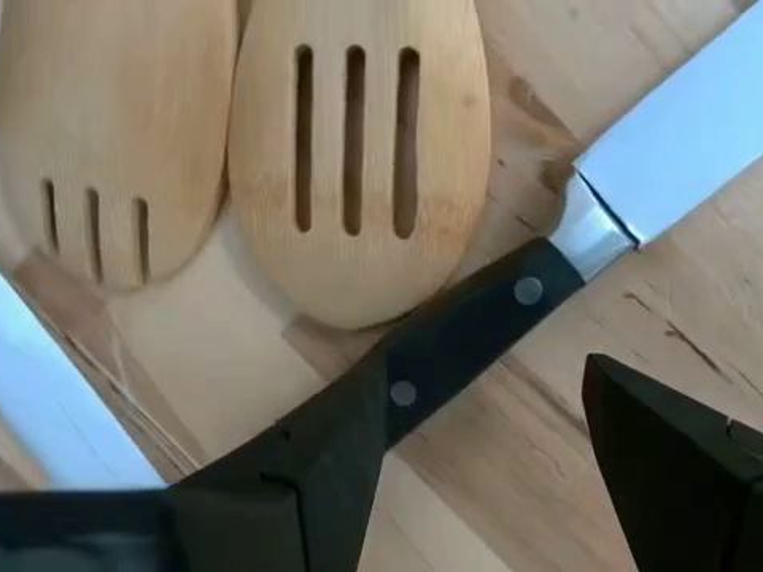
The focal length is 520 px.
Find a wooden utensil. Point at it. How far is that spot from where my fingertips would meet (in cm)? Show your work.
Where the fingertips would meet: pixel (495, 372), depth ≈ 10.9 cm
Wooden utensil: pixel (361, 132), depth ≈ 12.9 cm
Forward = object depth - fingertip depth = 12.9 - 10.9 = 2.0 cm
Right of the fingertips ≈ -3.2 cm
Down from the fingertips ≈ -5.7 cm
Straight-line distance = √(forward² + right² + down²) = √(2.0² + (-3.2)² + (-5.7)²) = 6.8 cm
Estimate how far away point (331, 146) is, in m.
0.13
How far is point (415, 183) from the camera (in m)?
0.13
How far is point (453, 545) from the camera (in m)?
0.14
